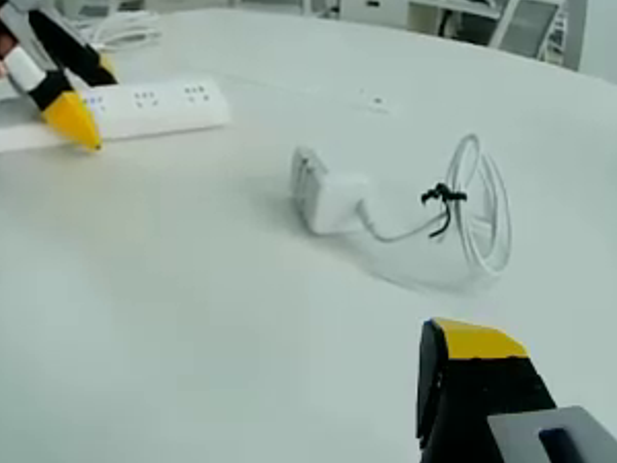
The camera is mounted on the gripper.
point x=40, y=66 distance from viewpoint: 25.5 centimeters.
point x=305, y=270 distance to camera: 22.7 centimeters.
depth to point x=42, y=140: 29.9 centimeters.
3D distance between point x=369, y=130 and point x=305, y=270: 20.7 centimeters.
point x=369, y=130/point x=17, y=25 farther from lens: Point x=369, y=130.
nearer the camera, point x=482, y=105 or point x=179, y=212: Point x=179, y=212.
